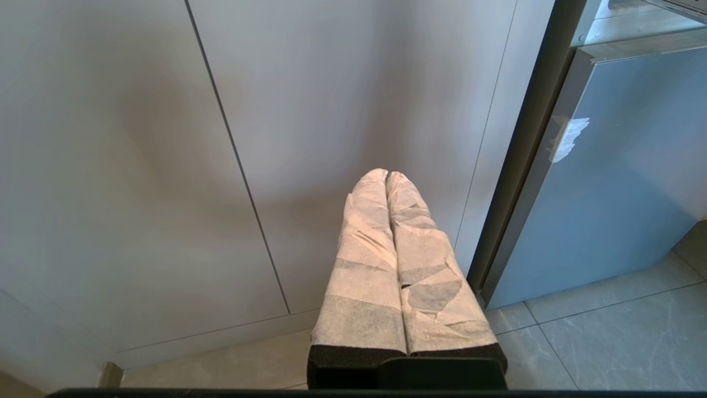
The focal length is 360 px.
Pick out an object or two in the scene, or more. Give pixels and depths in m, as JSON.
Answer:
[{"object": "pale cabinet doors", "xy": [138, 166], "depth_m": 0.533}]

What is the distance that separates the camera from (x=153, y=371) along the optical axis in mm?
965

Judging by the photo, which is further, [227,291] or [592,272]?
[592,272]

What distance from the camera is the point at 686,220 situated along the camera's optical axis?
97.8 centimetres

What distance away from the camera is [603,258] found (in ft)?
3.345

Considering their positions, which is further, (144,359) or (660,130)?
(144,359)

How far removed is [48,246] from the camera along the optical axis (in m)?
0.591

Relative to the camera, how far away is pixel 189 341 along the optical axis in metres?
0.936

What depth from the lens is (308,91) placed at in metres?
0.525

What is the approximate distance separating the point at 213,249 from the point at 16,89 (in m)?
0.383

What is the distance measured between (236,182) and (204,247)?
17.9cm

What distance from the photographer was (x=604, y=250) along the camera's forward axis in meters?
0.985

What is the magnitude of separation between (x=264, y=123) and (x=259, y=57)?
0.333 feet

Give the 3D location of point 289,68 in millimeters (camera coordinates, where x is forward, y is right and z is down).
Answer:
(493, -90, -188)

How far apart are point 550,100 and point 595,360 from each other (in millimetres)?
796

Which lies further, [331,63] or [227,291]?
[227,291]

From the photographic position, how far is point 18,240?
1.860 feet

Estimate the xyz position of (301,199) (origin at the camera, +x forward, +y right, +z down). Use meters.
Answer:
(0.677, -0.099, -0.009)
